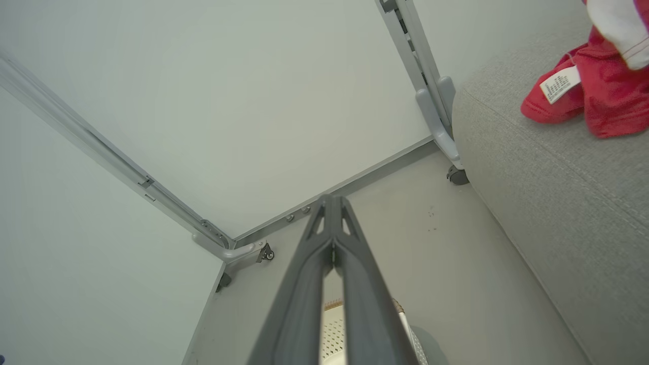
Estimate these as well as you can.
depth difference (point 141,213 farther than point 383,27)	15.4 centimeters.
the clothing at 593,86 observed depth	19.3 centimeters.
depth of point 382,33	65.8 centimeters.
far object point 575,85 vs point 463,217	Point 463,217.
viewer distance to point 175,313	75.5 centimeters.
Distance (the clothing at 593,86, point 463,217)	47.6 centimeters.
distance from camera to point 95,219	68.4 centimeters.
